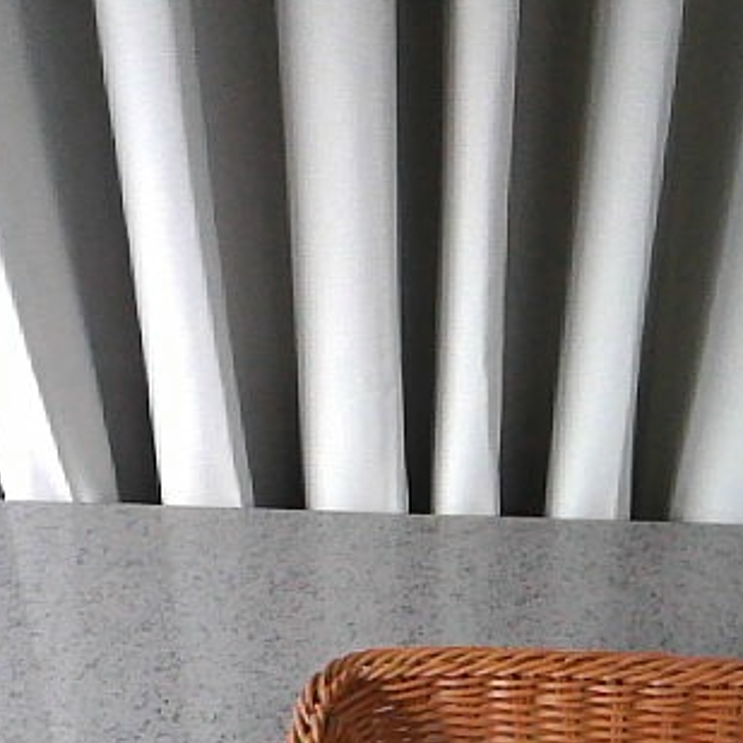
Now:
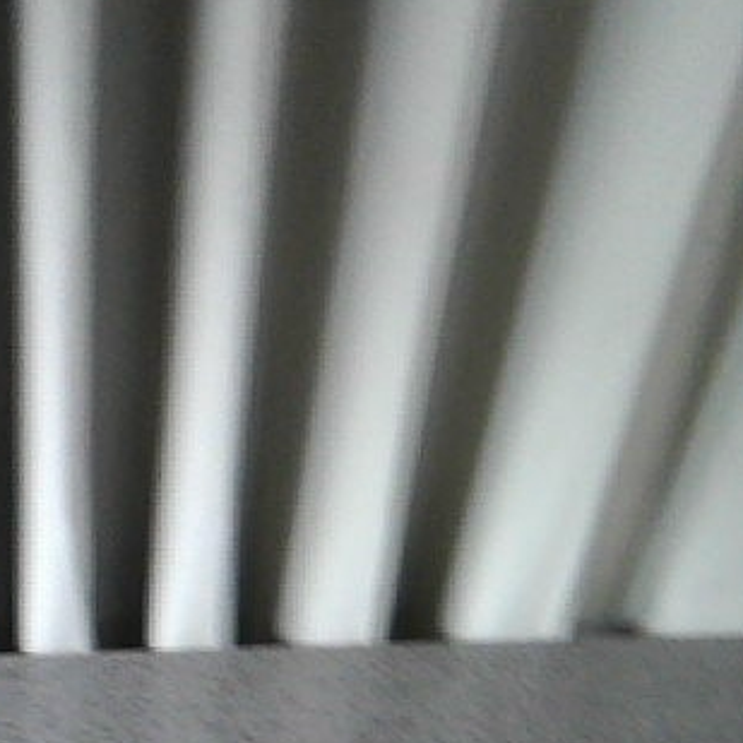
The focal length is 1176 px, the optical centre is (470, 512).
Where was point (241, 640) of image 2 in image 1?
[638, 518]
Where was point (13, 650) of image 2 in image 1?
[429, 512]
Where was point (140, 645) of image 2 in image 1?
[544, 515]
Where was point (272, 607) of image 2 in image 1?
[669, 490]
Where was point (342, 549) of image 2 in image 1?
out of view
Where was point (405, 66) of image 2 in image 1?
out of view
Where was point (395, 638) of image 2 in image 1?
out of view
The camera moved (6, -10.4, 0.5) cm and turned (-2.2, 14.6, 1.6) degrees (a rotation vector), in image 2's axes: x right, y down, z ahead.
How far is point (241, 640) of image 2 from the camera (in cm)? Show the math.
Same point in image 1: (638, 518)
Lens distortion: small
With the camera's turn undone = (638, 518) rotated by (2.2, -14.6, -1.6) degrees = (336, 472)
Shift in y = 472 - 640 = -168 px
Pixels from centre = 472 - 512 = -40 px
Depth = (focal length * move down - pixels from centre * move ahead) / shift = (1176 * (-10.4) - (-40) * 0.5) / (-168) = (-12230.4 - (-20)) / (-168) = -12210.4 / (-168) = 72.7 cm
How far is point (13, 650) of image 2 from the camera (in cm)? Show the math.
Same point in image 1: (429, 512)
Lens distortion: small
With the camera's turn undone = (429, 512) rotated by (2.2, -14.6, -1.6) degrees = (119, 471)
Shift in y = 471 - 650 = -179 px
Pixels from centre = 471 - 512 = -41 px
Depth = (focal length * move down - pixels from centre * move ahead) / shift = (1176 * (-10.4) - (-41) * 0.5) / (-179) = (-12230.4 - (-20.5)) / (-179) = -12209.9 / (-179) = 68.2 cm
